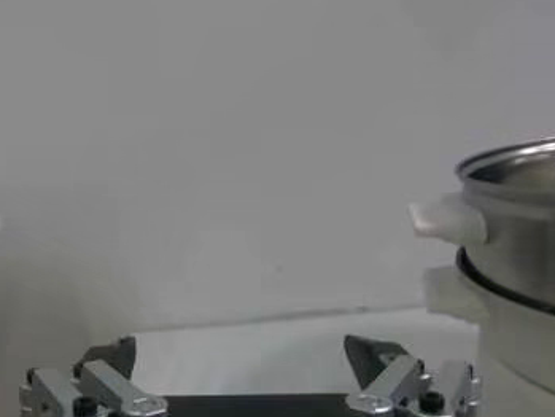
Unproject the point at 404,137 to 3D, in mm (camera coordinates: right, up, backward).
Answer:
(156, 88, -680)

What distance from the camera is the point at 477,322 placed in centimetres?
38.5

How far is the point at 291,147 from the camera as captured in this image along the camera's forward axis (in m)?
0.688

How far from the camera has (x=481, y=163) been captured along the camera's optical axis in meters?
0.457

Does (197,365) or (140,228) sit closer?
(197,365)

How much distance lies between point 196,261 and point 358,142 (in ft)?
0.886

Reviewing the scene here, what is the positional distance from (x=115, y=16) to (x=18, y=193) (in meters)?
0.284

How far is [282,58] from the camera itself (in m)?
0.666

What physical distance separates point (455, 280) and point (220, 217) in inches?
14.46

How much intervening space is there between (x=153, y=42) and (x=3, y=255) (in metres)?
0.382

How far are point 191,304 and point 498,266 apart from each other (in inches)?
18.61

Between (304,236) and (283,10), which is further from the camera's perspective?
(304,236)

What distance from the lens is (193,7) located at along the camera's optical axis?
65.8cm

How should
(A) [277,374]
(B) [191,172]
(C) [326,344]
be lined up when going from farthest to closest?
(B) [191,172] > (C) [326,344] > (A) [277,374]

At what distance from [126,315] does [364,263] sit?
13.70 inches

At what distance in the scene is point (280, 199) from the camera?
2.302ft

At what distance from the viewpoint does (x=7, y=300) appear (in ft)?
2.449

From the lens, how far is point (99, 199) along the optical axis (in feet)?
2.335

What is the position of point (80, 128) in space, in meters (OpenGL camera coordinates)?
(-0.272, 0.110, -0.693)

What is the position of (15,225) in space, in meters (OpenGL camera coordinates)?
(-0.385, -0.024, -0.725)

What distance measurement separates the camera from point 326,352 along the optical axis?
2.039ft

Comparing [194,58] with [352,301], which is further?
[352,301]

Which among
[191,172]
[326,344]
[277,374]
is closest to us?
[277,374]
